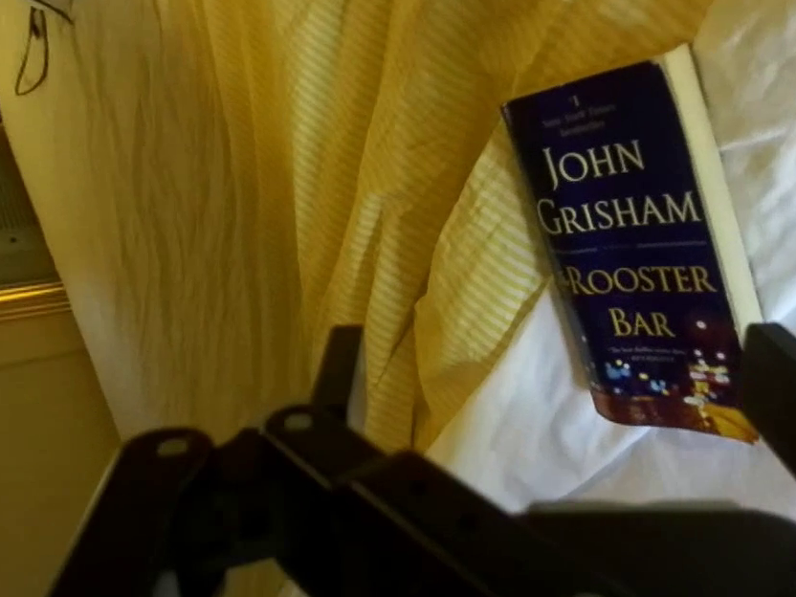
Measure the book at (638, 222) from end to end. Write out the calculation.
Physical size ~ 18.9 cm
Opposite edges: (594, 76), (703, 432)
Size in pixels = sqrt((703 - 594)**2 + (432 - 76)**2) = 372 px
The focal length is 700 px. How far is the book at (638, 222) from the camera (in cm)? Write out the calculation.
Distance from the camera = focal length * physical size / size in pixels = 700 * 18.9 / 372 = 35.6 cm
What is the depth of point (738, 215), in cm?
32.4
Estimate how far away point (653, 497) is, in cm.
42.7
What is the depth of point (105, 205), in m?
1.259
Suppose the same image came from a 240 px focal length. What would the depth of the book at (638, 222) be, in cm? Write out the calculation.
Distance from the camera = focal length * physical size / size in pixels = 240 * 18.9 / 372 = 12.2 cm
